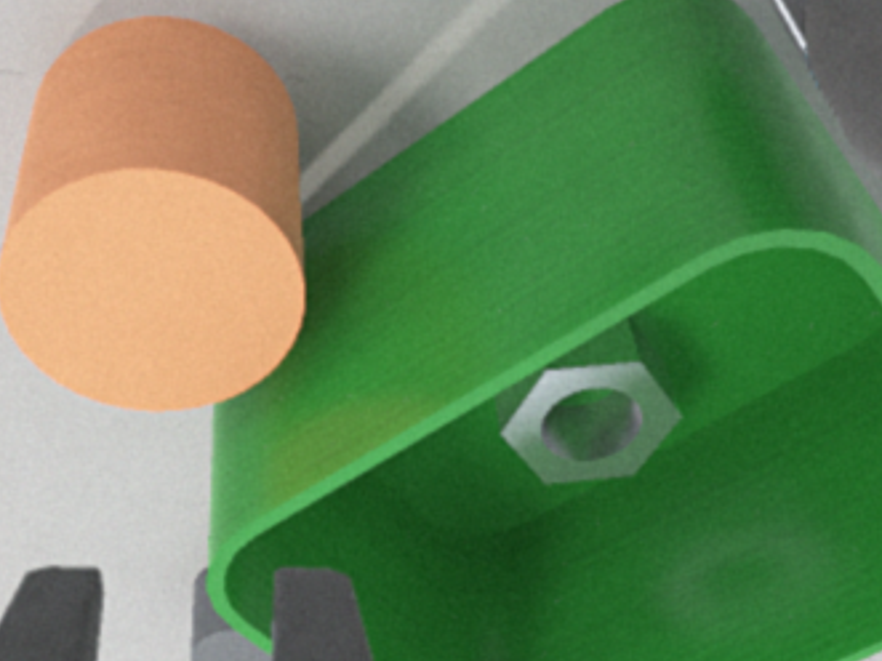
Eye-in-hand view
1. Identify whether the bin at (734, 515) is left or right of the gripper in the image.
Right.
2. is it lined up with the cylinder at (155, 219) within 2.3 cm or not
Yes or no?
No.
3. How far past the fingertips, in the pointing direction, is the cylinder at (222, 646)?
About 13.5 cm.
4. Find: distance between gripper tips and the nut.
About 20.6 cm.
5. How far left/right must the TCP travel to sit in line with pixel (483, 483)?
Right: 4.8 cm.
